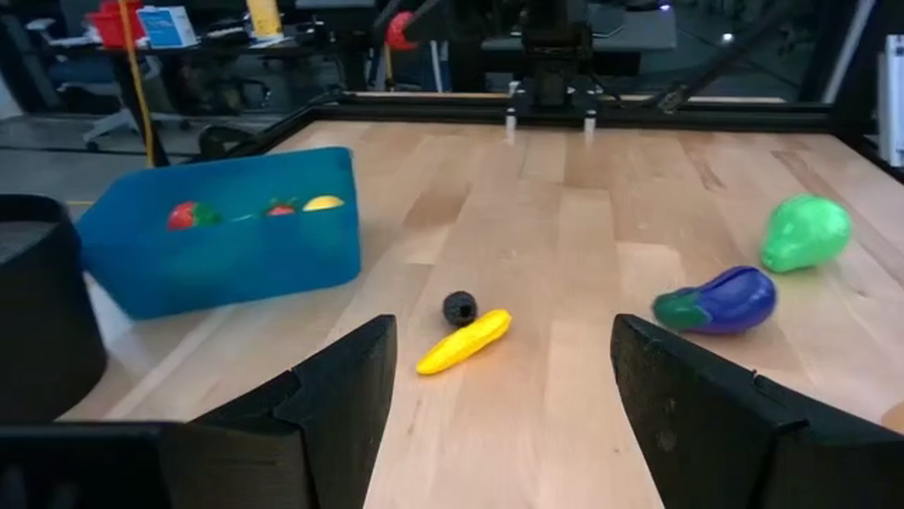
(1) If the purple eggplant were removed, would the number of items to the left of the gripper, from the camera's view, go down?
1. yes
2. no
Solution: 2.
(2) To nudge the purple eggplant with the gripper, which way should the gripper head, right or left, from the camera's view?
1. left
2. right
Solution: 2.
